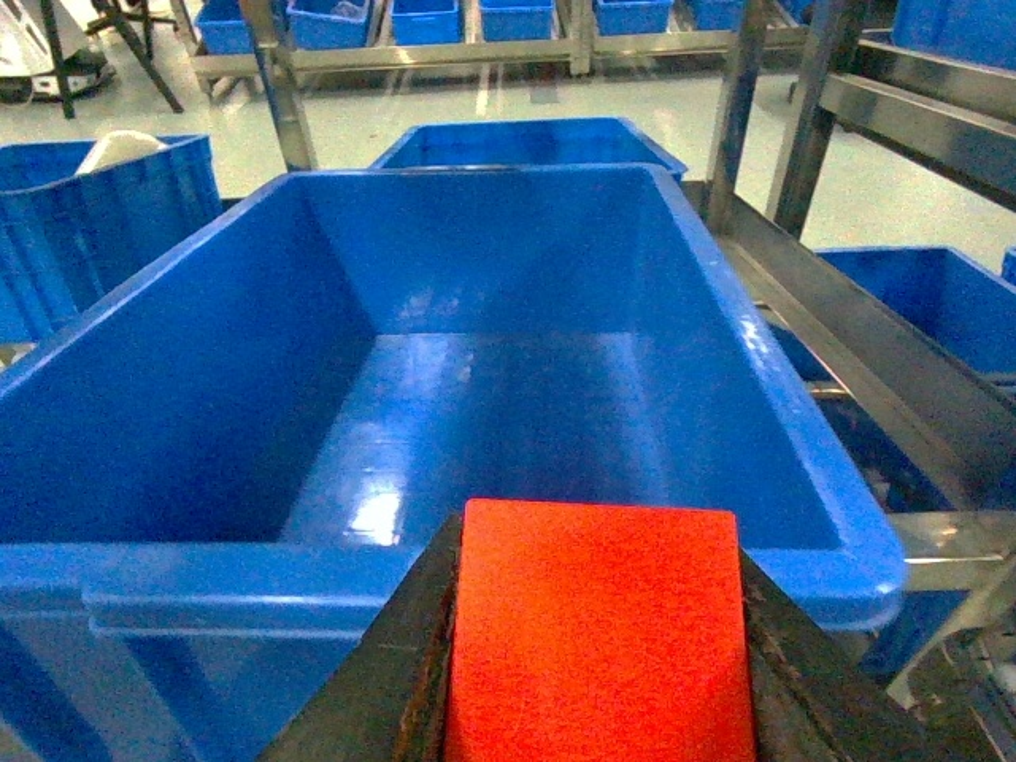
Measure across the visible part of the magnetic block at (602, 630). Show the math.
Physical size ≈ 3.5 cm
Edges: (453, 630), (745, 630)
Apparent size = 745 - 453 = 292 px
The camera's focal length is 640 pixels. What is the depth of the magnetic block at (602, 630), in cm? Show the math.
Distance = focal length * physical size / apparent size = 640 * 3.5 / 292 = 7.7 cm
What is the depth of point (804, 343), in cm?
70.8
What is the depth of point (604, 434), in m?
0.524
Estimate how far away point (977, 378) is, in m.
0.480
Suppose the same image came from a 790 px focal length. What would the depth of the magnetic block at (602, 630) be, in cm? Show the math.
Distance = focal length * physical size / apparent size = 790 * 3.5 / 292 = 9.5 cm
